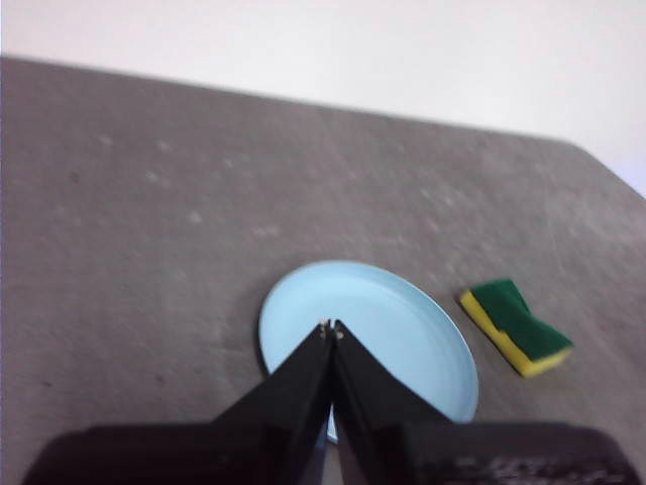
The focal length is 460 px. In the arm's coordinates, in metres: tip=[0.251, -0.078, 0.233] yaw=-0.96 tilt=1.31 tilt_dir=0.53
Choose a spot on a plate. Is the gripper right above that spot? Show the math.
Plate: at (404, 334)
Going straight down, the gripper lands: below the picture
Offset right in the picture ≈ 0.136 m
Offset up in the picture ≈ 0.216 m
Picture right, in the arm's axes = (cos(yaw), sin(yaw)) = (cos(-0.96), sin(-0.96)) = (0.574, -0.819)
Picture up, in the arm's axes = (-sin(yaw), cos(yaw)) = (0.819, 0.574)
Move = offset right · picture right + offset up · picture up = 0.136 · (0.574, -0.819) + 0.216 · (0.819, 0.574) = (0.255, 0.013) m
Goal = tip + move = (0.251, -0.078) + (0.255, 0.013) = (0.506, -0.065) m
Distance to move = √(0.255² + 0.013²) = 0.255 m
Lined up (within 0.02 m)? 0.255 ≥ 0.02, so no
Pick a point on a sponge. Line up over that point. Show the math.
Sponge: at (515, 325)
Going straight down, the gripper lands: below the picture
Offset right in the picture ≈ 0.249 m
Offset up in the picture ≈ 0.237 m
Picture right, in the arm's axes = (cos(yaw), sin(yaw)) = (cos(-0.96), sin(-0.96)) = (0.574, -0.819)
Picture up, in the arm's axes = (-sin(yaw), cos(yaw)) = (0.819, 0.574)
Move = offset right · picture right + offset up · picture up = 0.249 · (0.574, -0.819) + 0.237 · (0.819, 0.574) = (0.337, -0.068) m
Goal = tip + move = (0.251, -0.078) + (0.337, -0.068) = (0.588, -0.146) m
Distance to move = √(0.337² + (-0.068)²) = 0.344 m
Lined up before moving (within 0.02 m)? 0.344 ≥ 0.02, so no
